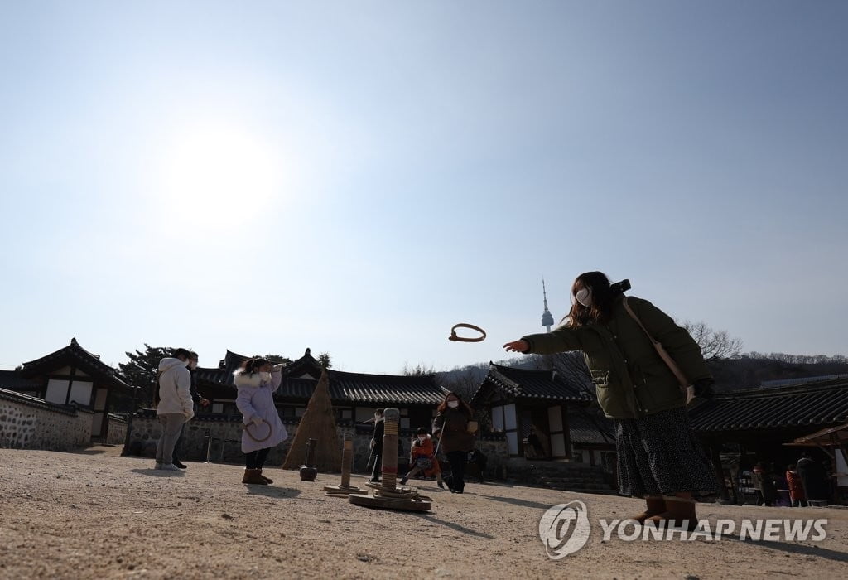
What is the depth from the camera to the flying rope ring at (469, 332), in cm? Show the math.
Opposite edges: (450, 331), (487, 334)
True size across the view: about 35.9 cm
Size in the image = sqrt((487 - 450)^2 + (334 - 331)^2) = 37 px
Focal length: about 510 px
Distance from the camera = focal length * true size / size in the image = 510 * 35.9 / 37 = 494.8 cm
